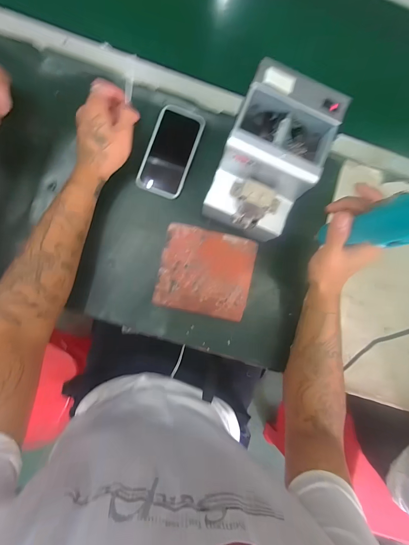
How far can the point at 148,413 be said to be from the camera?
1.458 feet

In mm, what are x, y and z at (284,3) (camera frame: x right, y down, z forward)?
(145, -491, 483)

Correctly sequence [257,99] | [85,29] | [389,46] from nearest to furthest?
[257,99] → [389,46] → [85,29]

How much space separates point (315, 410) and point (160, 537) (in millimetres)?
263

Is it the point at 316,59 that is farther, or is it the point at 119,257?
the point at 316,59

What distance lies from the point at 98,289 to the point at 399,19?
628 mm

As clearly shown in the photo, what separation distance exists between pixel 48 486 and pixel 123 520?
75 millimetres

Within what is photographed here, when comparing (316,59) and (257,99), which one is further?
(316,59)

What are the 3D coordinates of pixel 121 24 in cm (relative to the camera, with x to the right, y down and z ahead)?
(-15.7, -47.1, 50.4)

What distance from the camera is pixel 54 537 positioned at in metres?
0.201

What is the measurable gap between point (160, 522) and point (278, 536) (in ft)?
0.369

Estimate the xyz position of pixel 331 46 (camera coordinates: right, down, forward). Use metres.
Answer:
(0.228, -0.406, 0.475)

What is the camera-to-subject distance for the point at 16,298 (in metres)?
0.325

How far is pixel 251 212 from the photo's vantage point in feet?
1.252

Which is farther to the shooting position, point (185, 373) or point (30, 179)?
point (185, 373)

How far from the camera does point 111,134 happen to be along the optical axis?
1.258 feet

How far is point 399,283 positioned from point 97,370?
0.629 metres

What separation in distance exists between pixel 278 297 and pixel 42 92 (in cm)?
52.7

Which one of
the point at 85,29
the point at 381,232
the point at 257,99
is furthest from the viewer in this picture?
the point at 85,29

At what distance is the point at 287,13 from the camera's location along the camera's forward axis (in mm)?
488

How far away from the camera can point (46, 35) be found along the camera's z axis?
44.5 centimetres

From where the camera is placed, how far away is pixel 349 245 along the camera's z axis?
0.314 meters

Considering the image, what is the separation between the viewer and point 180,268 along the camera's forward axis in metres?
0.411
